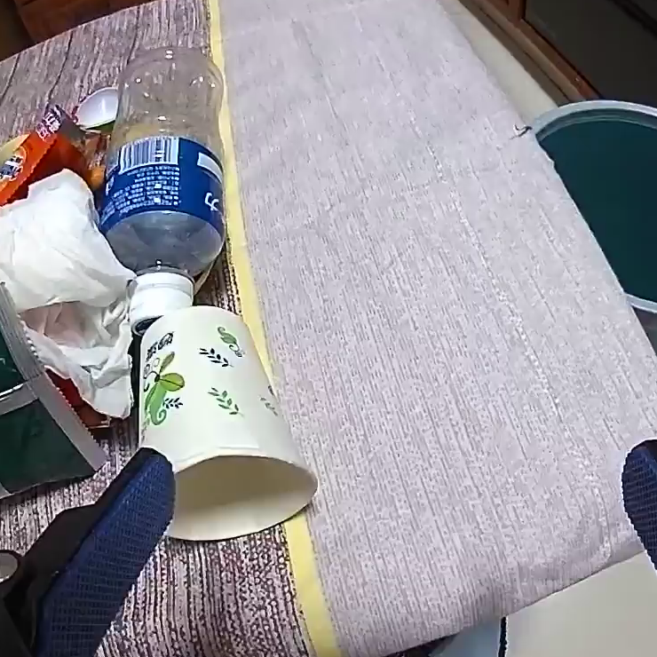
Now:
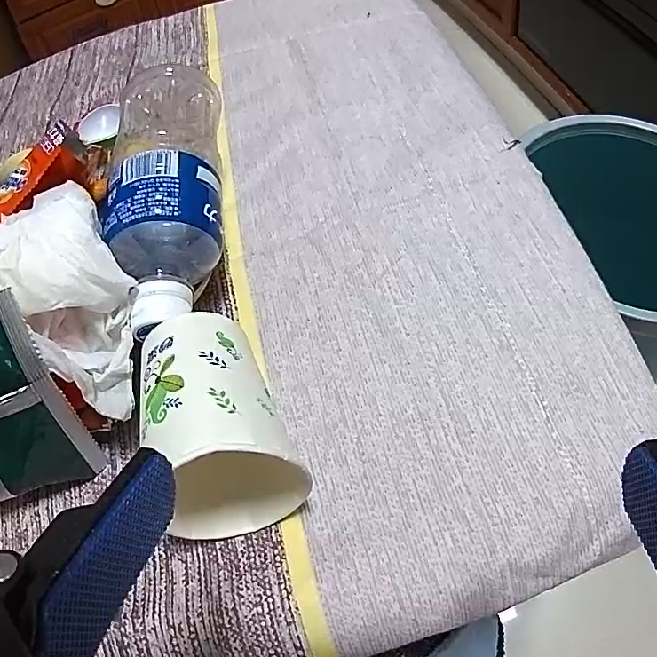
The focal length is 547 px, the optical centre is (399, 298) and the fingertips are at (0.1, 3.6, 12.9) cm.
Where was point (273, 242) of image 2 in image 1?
[277, 231]
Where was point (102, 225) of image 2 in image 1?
[99, 215]
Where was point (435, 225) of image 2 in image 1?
[444, 214]
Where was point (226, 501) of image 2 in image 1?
[229, 502]
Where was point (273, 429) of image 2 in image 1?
[277, 430]
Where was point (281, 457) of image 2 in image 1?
[286, 460]
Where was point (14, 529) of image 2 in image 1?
[12, 527]
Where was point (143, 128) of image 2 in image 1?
[142, 113]
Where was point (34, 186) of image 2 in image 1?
[29, 174]
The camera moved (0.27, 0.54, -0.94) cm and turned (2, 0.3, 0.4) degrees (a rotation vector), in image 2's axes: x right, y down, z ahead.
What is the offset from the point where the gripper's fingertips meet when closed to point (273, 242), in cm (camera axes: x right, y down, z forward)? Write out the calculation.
Same point in image 1: (277, 231)
Lens distortion: small
Corrected for the turn = (277, 231) rotated by (-2, -0.3, -0.4) degrees = (274, 251)
Disparity in y = 251 − 242 = 9 px, too small to triangulate
Estimated depth ≈ 31.8 cm
Right of the camera ≈ -7.5 cm
Down from the camera ≈ -3.3 cm
From the fingertips = (right, down, depth) − fingertips = (-7.5, -3.3, 31.8) − (0.1, 3.6, 12.9) = (-7.6, -6.9, 18.9) cm
Between the fingers? no
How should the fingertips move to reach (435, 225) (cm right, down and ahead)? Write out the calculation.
Same point in image 1: (444, 214)
Lens distortion: small
Corrected for the turn = (444, 214) rotated by (-2, -0.3, -0.4) degrees = (440, 233)
Disparity in y = 233 − 225 = 8 px, too small to triangulate
Estimated depth ≈ 32.0 cm
Right of the camera = (x − centre x) × depth ÷ focal length = (435 − 399) × 32.0 ÷ 547 = 2.1 cm
Down from the camera = (y − centre y) × depth ÷ focal length = (225 − 298) × 32.0 ÷ 547 = -4.3 cm
From the fingertips = (right, down, depth) − fingertips = (2.1, -4.3, 32.0) − (0.1, 3.6, 12.9) = (2.0, -7.9, 19.1) cm
Between the fingers? no
